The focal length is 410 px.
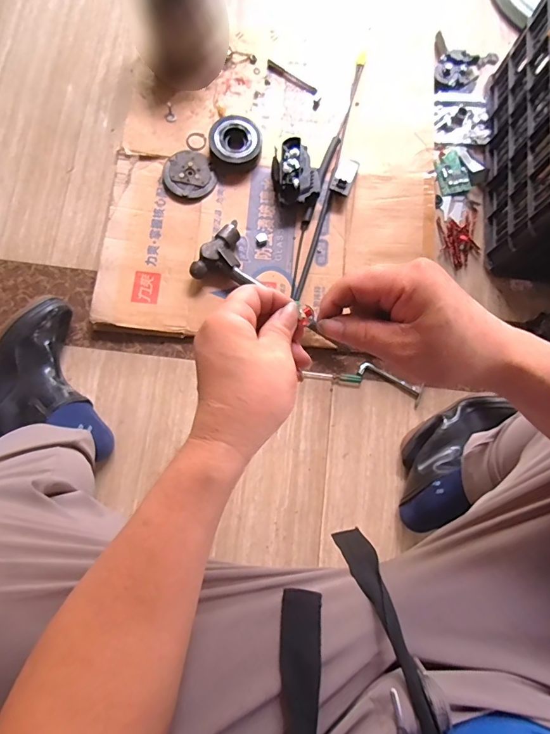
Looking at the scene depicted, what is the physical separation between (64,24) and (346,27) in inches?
24.85

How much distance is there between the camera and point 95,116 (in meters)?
0.862

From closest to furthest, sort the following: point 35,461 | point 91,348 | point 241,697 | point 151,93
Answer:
1. point 241,697
2. point 35,461
3. point 91,348
4. point 151,93

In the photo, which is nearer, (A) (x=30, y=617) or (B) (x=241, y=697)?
(A) (x=30, y=617)

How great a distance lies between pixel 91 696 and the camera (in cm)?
21.2

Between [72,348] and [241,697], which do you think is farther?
[72,348]

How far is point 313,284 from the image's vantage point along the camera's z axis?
0.788m

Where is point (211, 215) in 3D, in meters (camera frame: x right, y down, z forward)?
(-0.127, -0.302, 0.812)

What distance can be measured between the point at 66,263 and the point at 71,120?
1.068ft

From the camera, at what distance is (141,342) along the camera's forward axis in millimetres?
762

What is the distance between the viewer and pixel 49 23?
917mm

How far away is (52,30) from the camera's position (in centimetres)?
91.2

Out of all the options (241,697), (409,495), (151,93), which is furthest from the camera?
(151,93)

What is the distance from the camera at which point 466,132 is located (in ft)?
2.877

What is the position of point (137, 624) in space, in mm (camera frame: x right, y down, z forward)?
(-75, 141, 223)

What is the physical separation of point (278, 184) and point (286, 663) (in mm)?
737

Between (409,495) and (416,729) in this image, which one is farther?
(409,495)

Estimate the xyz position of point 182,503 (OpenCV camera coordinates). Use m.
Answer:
(-0.053, 0.079, 0.236)

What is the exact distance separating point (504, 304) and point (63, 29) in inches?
44.64

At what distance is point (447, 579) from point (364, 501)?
1.269 feet

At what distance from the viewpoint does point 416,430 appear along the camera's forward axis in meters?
0.749

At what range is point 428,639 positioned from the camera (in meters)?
0.331

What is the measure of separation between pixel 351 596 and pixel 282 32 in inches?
43.07
